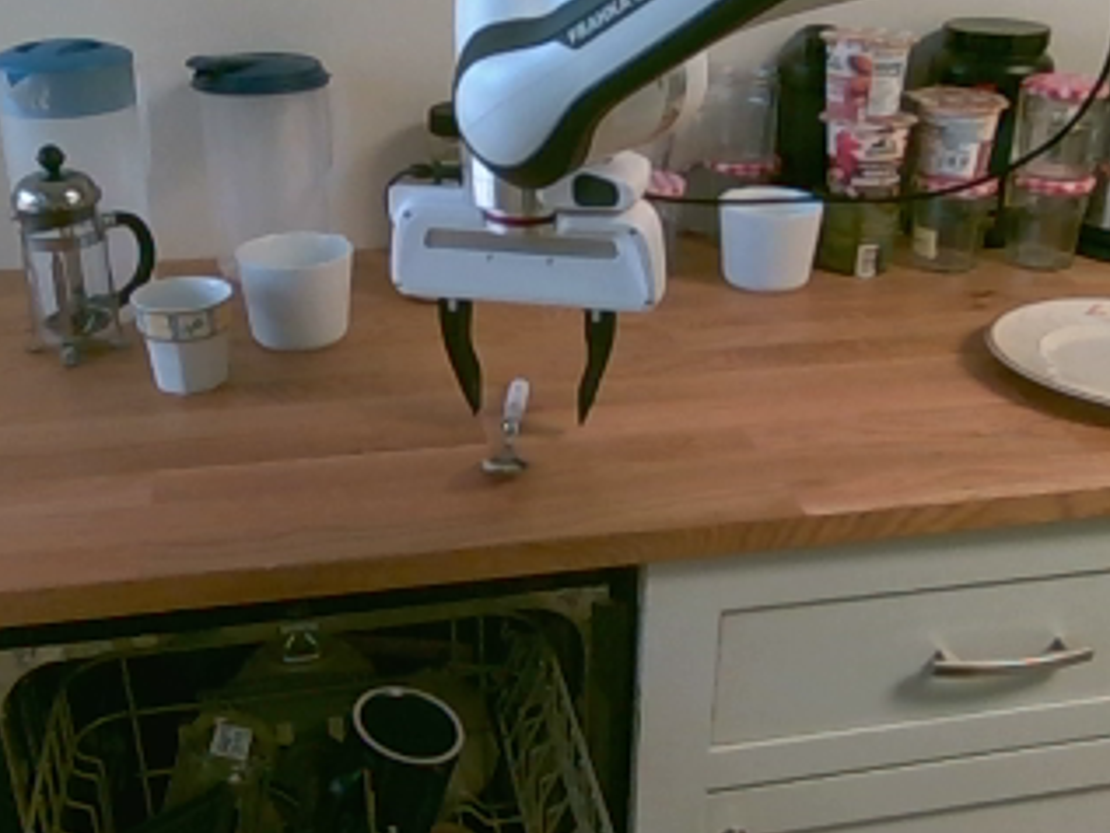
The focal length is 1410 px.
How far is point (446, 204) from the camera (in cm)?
100.0
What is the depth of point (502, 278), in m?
1.012
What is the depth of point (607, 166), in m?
0.963
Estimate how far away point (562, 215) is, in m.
0.967
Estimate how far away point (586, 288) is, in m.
0.997
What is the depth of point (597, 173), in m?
0.949
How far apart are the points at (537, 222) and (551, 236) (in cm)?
1.9
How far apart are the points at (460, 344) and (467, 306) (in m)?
0.033
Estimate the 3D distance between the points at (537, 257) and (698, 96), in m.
0.171
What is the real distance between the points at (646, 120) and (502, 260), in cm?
18.5
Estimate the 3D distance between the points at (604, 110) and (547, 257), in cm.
21.8
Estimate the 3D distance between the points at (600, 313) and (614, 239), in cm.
6.1
